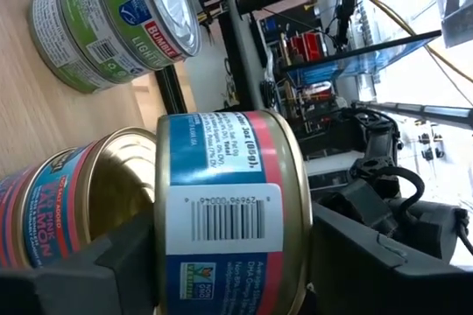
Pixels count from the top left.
**Question:** How much should the claw move across and up or down to aim at the blue-and-pink salmon tin at pixel 232,201? Use cm.
**Answer:** Left by 0.3 centimeters / up by 1.7 centimeters.

